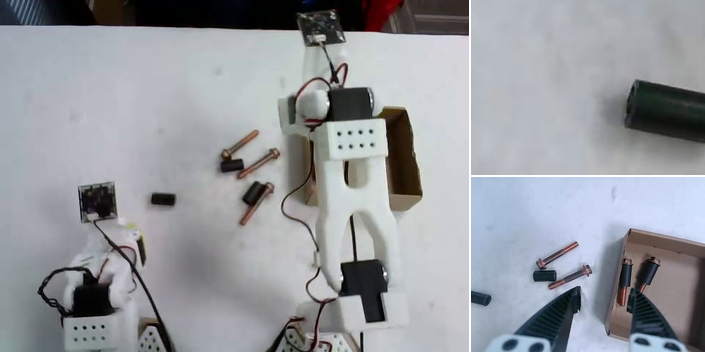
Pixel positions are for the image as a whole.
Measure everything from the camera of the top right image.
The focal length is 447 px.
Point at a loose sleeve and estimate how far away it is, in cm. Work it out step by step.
Location: (677, 111)
Opposite edges: (674, 137), (683, 89)
Apparent size = √((683 - 674)² + (137 - 89)²) = 49 px
Physical size ≈ 1.7 cm
Distance from the camera = focal length × physical size / apparent size = 447 × 1.7 / 49 = 15.5 cm
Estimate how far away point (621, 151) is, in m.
0.16
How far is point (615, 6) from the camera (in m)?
0.18
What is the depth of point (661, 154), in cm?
16.0
